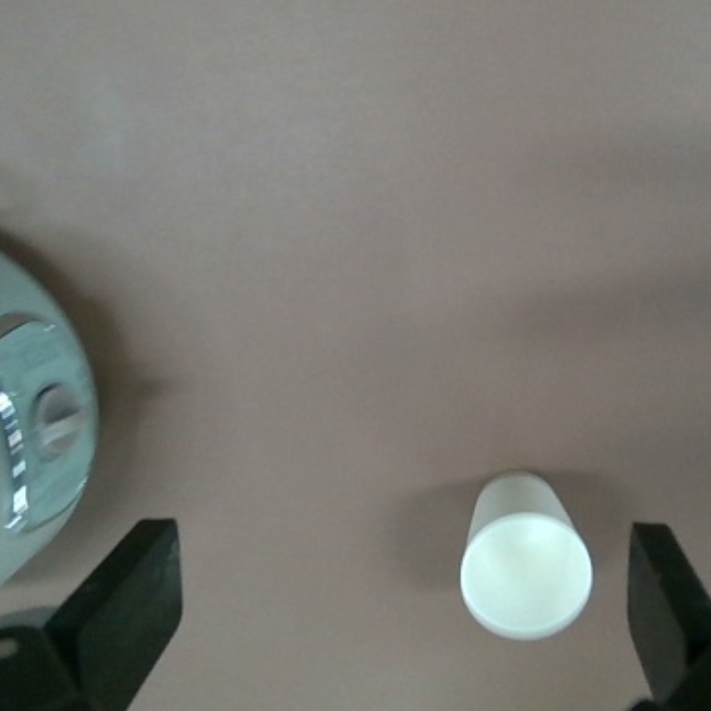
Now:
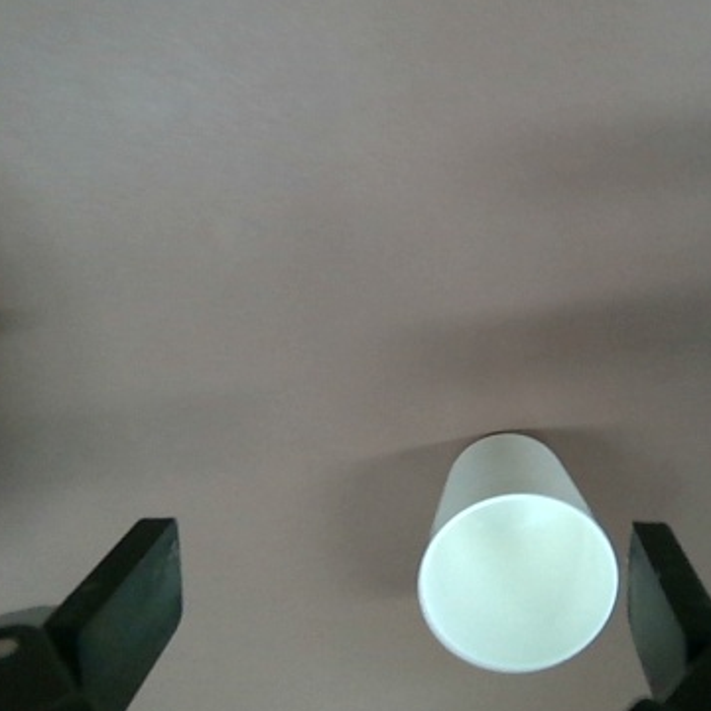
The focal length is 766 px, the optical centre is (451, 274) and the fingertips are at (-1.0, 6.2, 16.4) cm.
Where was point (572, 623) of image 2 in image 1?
[561, 607]
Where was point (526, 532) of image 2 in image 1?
[530, 545]
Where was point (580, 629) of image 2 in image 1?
[566, 611]
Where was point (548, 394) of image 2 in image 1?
[548, 445]
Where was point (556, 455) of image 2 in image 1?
[553, 490]
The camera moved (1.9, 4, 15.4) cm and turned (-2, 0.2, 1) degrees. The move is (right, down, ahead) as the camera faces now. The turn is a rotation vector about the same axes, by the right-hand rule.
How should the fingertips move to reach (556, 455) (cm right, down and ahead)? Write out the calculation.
In image 1: (553, 490)
Lens distortion: small
With the camera's turn undone = (553, 490) rotated by (2, -0.2, -1) degrees = (553, 460)
Shift in y = 460 − 455 = 5 px, too small to triangulate
Estimated depth ≈ 36.2 cm
Right of the camera = (x − centre x) × depth / focal length = (556 − 451) × 36.2 / 766 = 5.0 cm
Down from the camera = (y − centre y) × depth / focal length = (455 − 274) × 36.2 / 766 = 8.6 cm
From the fingertips = (right, down, depth) − fingertips = (5.0, 8.6, 36.2) − (-1.0, 6.2, 16.4) = (6.0, 2.4, 19.8) cm
Between the fingers? no
